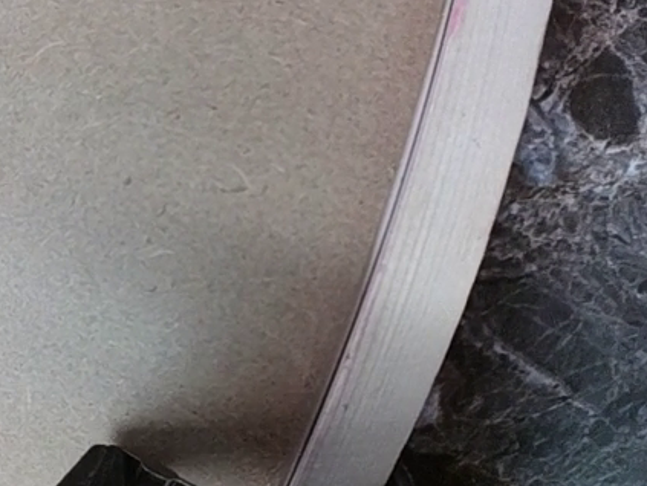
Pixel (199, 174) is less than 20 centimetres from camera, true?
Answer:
Yep
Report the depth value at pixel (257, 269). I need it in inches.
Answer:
3.6 inches
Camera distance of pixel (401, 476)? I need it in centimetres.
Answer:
8.5 centimetres
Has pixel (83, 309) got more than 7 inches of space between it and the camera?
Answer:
Nope
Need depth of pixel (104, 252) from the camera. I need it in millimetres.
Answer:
92 millimetres
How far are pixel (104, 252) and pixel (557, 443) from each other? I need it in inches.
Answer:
3.9 inches
